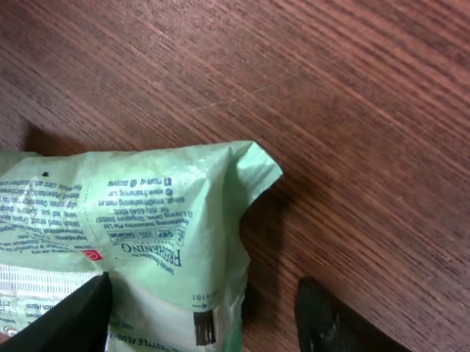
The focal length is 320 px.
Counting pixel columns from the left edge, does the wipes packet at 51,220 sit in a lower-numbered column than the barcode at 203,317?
Yes.

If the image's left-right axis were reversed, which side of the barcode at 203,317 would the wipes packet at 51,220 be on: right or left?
Right.

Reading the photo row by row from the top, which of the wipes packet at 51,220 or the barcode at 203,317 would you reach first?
The wipes packet.

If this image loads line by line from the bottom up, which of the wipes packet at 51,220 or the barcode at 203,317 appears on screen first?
The barcode.

